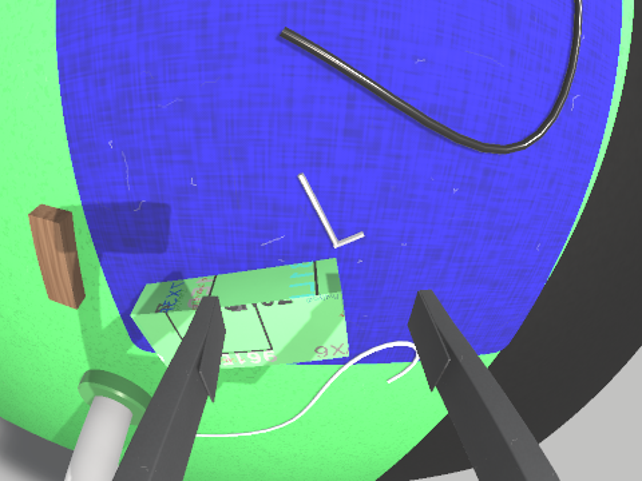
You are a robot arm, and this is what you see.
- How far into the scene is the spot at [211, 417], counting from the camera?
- Approx. 29.8 centimeters
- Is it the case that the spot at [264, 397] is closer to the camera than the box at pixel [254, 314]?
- Nope
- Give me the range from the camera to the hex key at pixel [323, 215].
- Approx. 16.9 centimeters
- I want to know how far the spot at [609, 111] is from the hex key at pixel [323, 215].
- Approx. 21.4 centimeters
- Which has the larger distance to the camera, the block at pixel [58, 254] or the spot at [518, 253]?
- The spot at [518, 253]
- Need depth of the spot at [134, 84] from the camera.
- Approx. 12.4 centimeters
